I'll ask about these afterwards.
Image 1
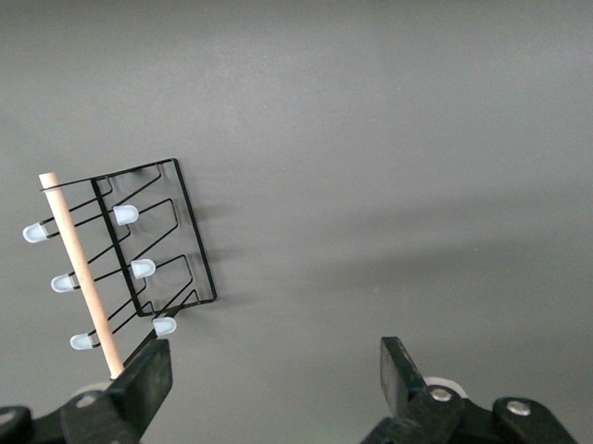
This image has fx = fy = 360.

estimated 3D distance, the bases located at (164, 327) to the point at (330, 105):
351 mm
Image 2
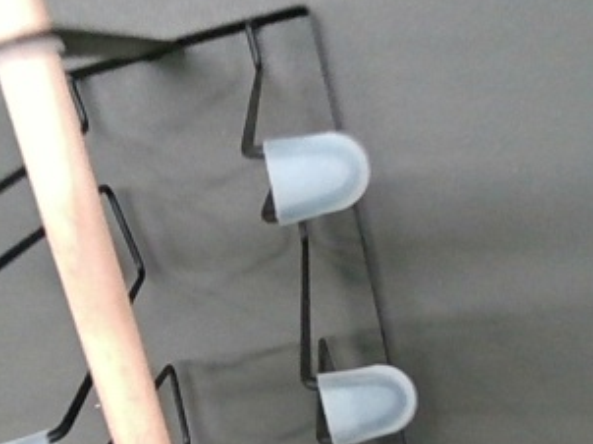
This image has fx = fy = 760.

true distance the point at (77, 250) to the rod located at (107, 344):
23 mm
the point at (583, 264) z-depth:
346 mm
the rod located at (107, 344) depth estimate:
174 mm
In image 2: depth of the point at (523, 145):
337 mm
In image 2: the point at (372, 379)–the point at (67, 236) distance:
87 mm
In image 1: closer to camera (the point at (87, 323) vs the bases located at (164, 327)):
the bases located at (164, 327)
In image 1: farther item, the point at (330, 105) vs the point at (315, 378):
the point at (315, 378)
